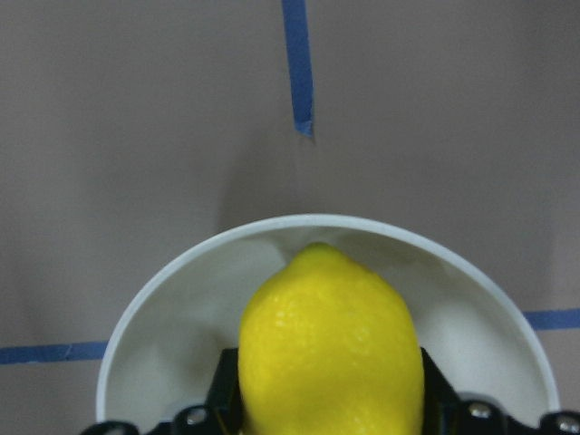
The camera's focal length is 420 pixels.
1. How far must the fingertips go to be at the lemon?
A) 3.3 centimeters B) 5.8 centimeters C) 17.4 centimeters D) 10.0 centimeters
A
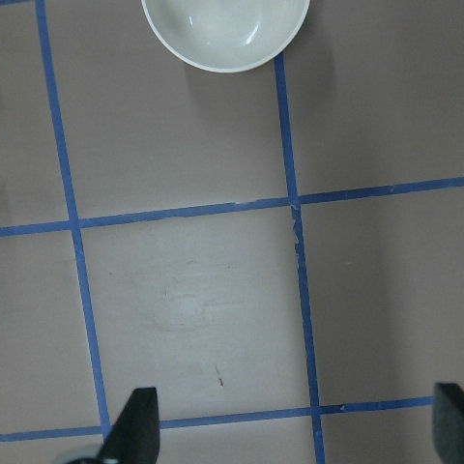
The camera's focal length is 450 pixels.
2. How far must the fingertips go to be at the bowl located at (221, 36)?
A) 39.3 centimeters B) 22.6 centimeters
A
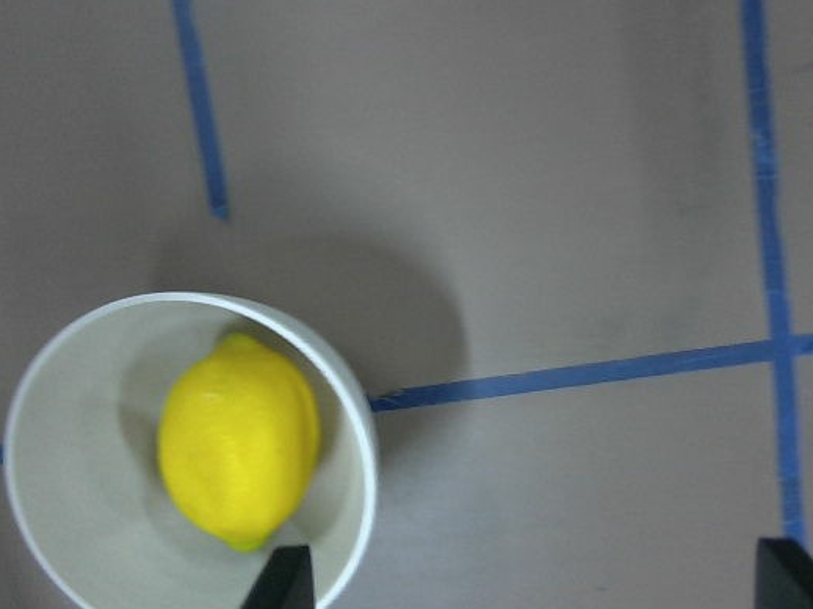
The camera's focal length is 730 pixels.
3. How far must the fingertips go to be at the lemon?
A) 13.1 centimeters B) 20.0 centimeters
B
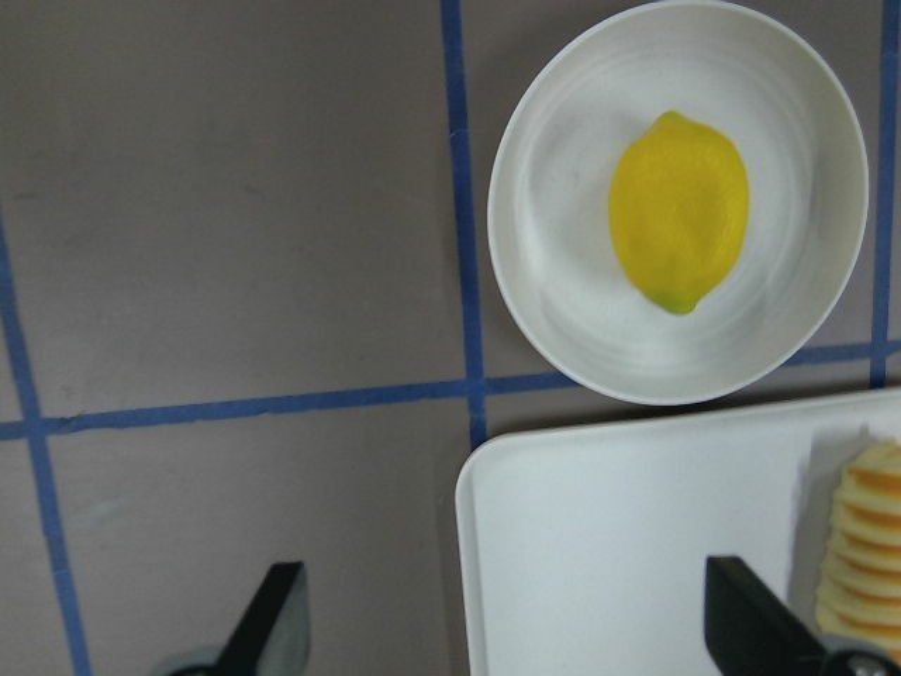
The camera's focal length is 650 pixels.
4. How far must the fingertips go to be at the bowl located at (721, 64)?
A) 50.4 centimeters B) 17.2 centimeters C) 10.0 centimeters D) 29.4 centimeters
D
